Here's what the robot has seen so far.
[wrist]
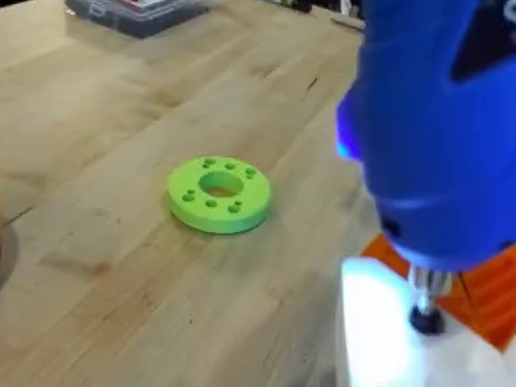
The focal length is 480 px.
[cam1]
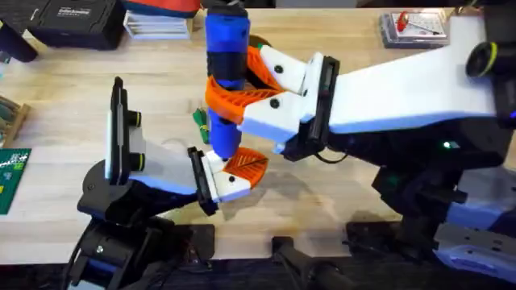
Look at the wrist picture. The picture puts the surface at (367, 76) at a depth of 9.6 centimetres.
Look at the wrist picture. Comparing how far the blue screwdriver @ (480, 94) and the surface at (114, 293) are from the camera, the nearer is the blue screwdriver @ (480, 94).
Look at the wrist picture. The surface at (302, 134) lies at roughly 55.6 centimetres from the camera.
